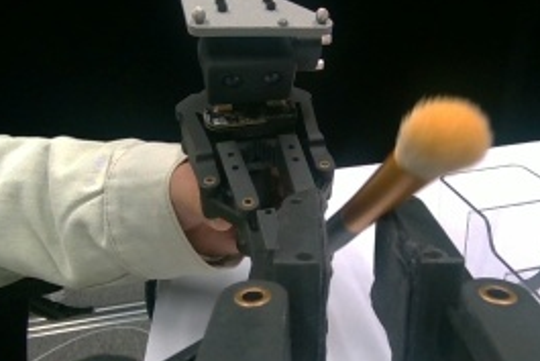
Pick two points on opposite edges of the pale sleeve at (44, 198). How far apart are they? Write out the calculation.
Real size ≈ 10.3 cm
Endpoints: (42, 140), (48, 281)
Size in the image = √((48 − 42)² + (281 − 140)²) = 141 px
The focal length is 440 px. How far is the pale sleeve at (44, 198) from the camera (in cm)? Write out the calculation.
Depth = focal length × real size / size in the image = 440 × 10.3 / 141 = 32.1 cm
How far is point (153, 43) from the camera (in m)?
0.92
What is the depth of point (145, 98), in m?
0.96
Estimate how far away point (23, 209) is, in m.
0.31
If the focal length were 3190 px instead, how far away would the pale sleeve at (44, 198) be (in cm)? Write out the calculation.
Depth = focal length × real size / size in the image = 3190 × 10.3 / 141 = 233.0 cm
